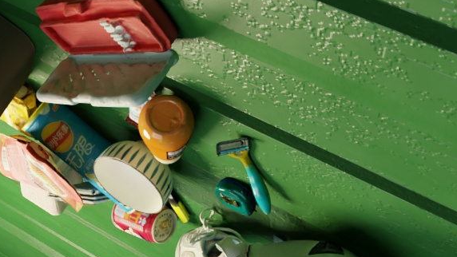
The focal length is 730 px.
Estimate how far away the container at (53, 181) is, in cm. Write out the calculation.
Opposite edges: (27, 143), (77, 211)
True size: about 14.9 cm
Apparent size = sqrt((77 - 27)^2 + (211 - 143)^2) = 84 px
Distance = focal length * true size / apparent size = 730 * 14.9 / 84 = 129.5 cm
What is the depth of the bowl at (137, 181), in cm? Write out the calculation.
Opposite edges: (104, 150), (163, 207)
True size: about 11.7 cm
Apparent size = sqrt((163 - 104)^2 + (207 - 150)^2) = 82 px
Distance = focal length * true size / apparent size = 730 * 11.7 / 82 = 104.2 cm
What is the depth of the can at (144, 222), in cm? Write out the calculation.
Opposite edges: (111, 221), (176, 225)
True size: about 10.8 cm
Apparent size = sqrt((176 - 111)^2 + (225 - 221)^2) = 65 px
Distance = focal length * true size / apparent size = 730 * 10.8 / 65 = 121.3 cm
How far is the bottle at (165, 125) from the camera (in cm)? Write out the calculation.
Opposite edges: (165, 94), (165, 164)
True size: about 8.7 cm
Apparent size = 164 - 94 = 70 px
Distance = focal length * true size / apparent size = 730 * 8.7 / 70 = 90.7 cm
